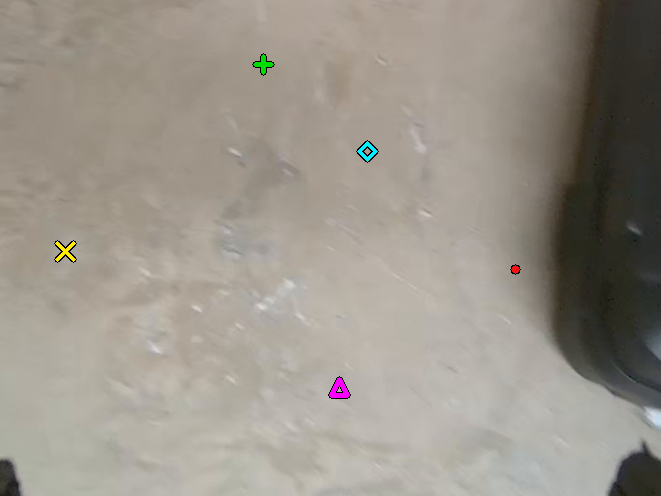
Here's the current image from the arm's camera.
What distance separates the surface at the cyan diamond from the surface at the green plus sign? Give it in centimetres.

6.9 cm

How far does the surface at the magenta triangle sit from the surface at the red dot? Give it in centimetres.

10.5 cm

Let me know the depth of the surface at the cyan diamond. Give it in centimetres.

31.2 cm

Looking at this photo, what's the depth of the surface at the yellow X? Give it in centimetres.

27.4 cm

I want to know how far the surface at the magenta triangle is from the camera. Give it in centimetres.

28.4 cm

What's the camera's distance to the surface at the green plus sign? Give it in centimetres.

31.2 cm

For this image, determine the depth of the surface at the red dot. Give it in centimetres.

31.2 cm

